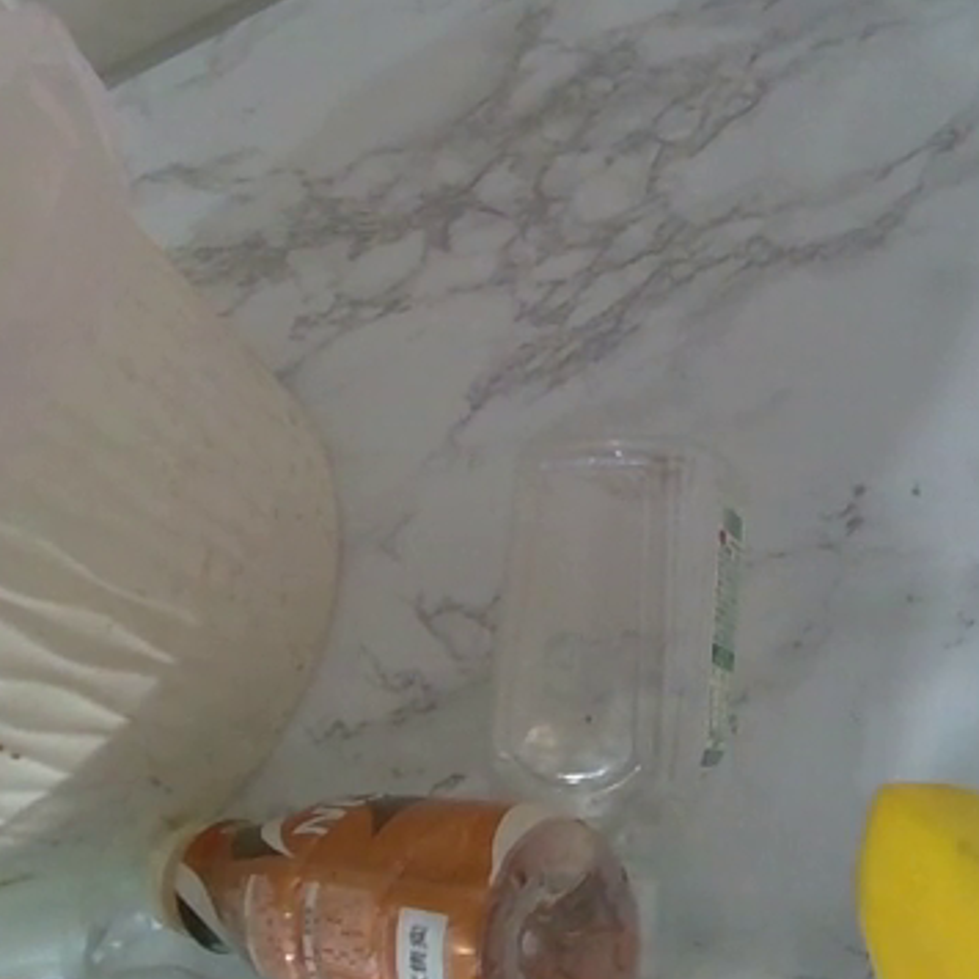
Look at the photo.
Which vertical direction in the frame moves the gripper away from the copper-brown bottle seen at 405,908?
Up.
Moving forward 200 mm, would the gripper's fingertips go farther than the copper-brown bottle seen at 405,908?
Yes.
